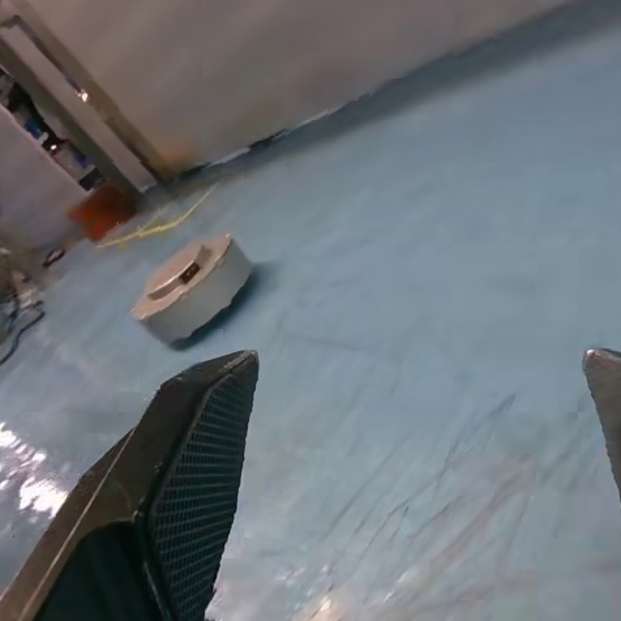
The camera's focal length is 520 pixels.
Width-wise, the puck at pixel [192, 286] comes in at 3.3 in.
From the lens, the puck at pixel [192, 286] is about 13.3 in away.
